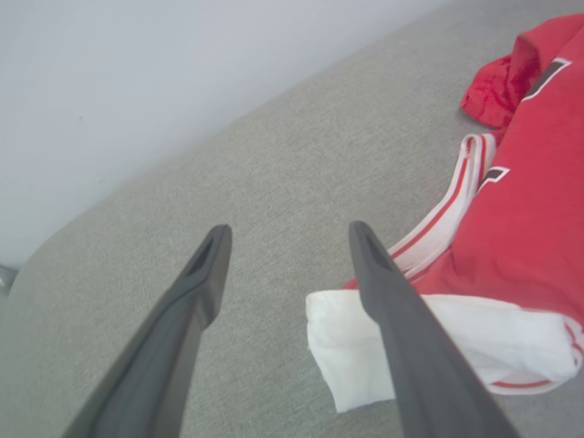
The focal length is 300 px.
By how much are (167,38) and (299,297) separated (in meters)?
0.421

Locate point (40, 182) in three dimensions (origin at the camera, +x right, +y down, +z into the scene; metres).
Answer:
(-0.422, -0.061, 0.502)

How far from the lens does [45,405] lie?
271 millimetres

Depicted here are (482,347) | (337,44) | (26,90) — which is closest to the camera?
(482,347)

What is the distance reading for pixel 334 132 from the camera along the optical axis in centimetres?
31.8

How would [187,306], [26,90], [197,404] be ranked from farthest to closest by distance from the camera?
[26,90] > [197,404] > [187,306]

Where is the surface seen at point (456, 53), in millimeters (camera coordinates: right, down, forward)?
(192, -194, 326)

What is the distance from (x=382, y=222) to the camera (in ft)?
0.799

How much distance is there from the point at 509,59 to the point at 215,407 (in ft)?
1.283

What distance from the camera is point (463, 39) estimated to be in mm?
337

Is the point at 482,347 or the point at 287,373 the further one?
the point at 287,373

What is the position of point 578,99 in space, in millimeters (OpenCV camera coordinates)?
(186, -78, 174)

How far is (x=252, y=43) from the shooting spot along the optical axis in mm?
475

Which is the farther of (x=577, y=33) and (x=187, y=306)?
(x=577, y=33)

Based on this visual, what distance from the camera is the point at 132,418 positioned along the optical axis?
5.5 cm

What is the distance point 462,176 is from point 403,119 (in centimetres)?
9.4

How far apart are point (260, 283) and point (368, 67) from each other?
0.301m

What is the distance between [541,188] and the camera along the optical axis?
0.565 ft

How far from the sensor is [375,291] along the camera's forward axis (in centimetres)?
7.8

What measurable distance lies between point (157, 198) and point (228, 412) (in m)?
0.250

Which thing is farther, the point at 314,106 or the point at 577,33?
the point at 314,106

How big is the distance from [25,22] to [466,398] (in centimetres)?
54.6

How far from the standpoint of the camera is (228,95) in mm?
521
